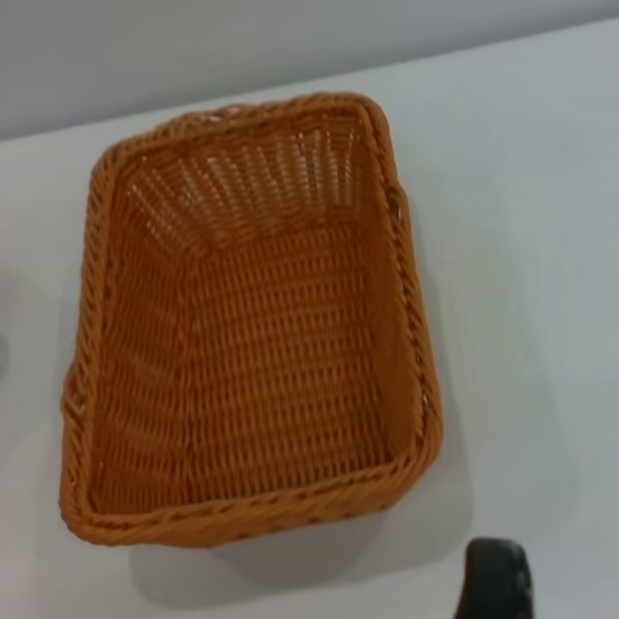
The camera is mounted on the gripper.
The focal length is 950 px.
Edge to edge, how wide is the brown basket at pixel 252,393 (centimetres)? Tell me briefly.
Looks like 20.3cm.
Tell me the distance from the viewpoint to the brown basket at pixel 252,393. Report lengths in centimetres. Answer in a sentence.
The brown basket at pixel 252,393 sits about 61.7cm away.
